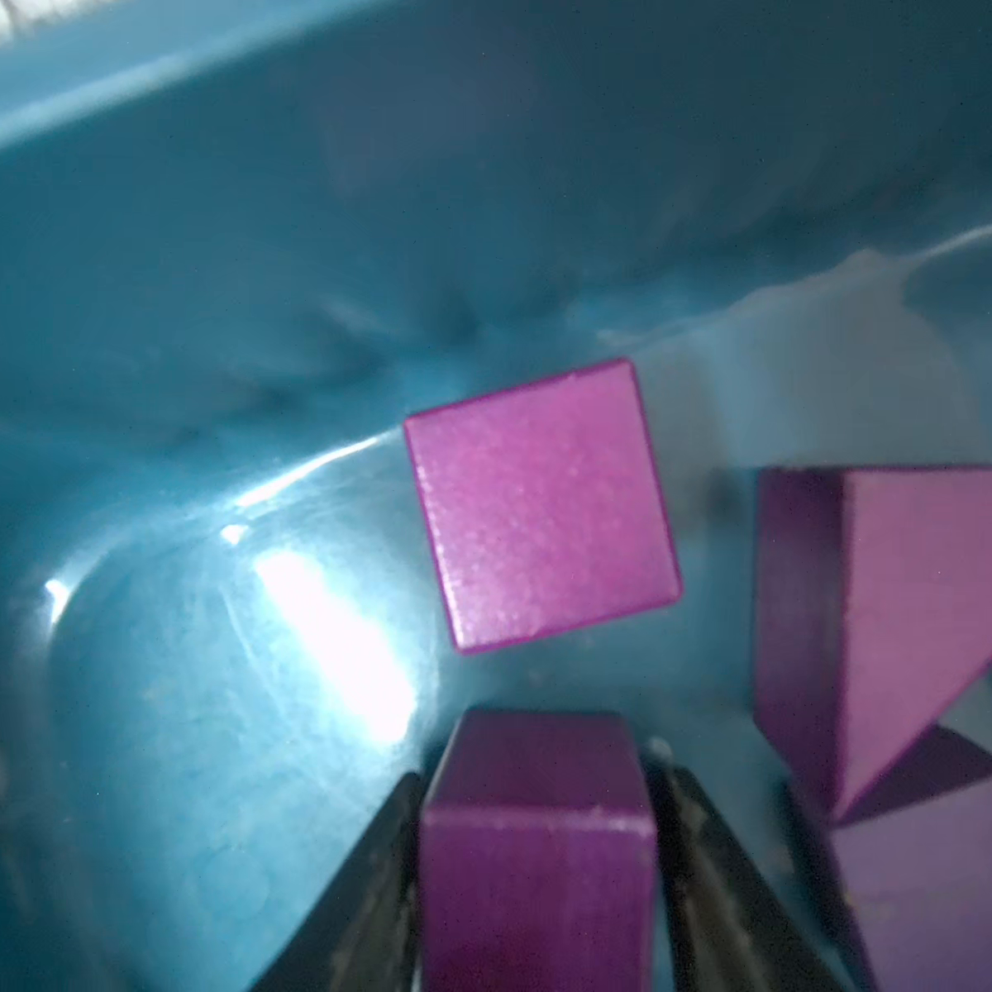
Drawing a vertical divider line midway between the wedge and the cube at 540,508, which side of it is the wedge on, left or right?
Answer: Right.
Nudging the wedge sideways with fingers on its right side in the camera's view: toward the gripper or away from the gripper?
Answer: Toward the gripper.
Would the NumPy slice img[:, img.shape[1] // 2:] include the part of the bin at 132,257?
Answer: No.
